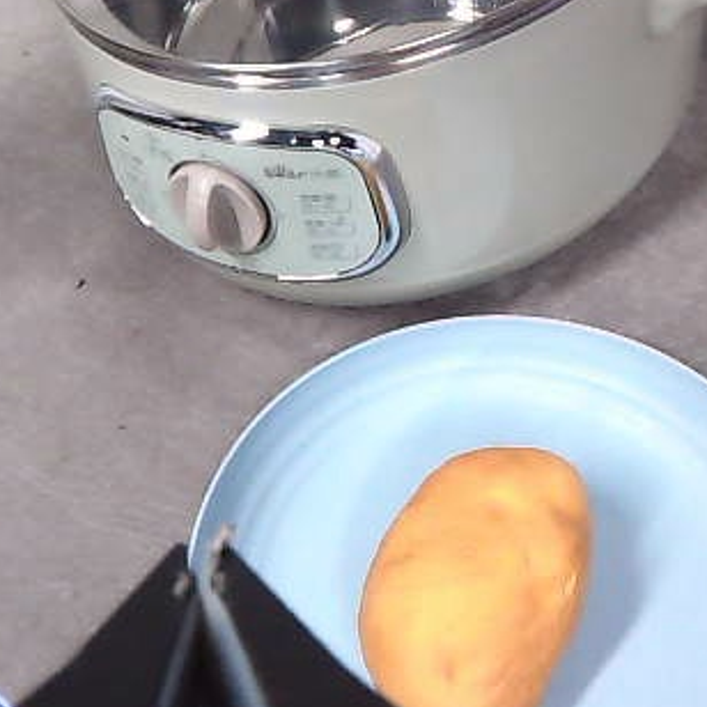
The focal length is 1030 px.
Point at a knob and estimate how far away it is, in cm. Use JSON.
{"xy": [221, 212], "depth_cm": 36.2}
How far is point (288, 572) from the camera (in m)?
0.371
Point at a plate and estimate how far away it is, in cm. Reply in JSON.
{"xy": [701, 666], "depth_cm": 31.9}
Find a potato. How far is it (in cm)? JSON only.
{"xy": [476, 579], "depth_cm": 29.2}
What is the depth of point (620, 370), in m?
0.364
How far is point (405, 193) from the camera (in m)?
0.346
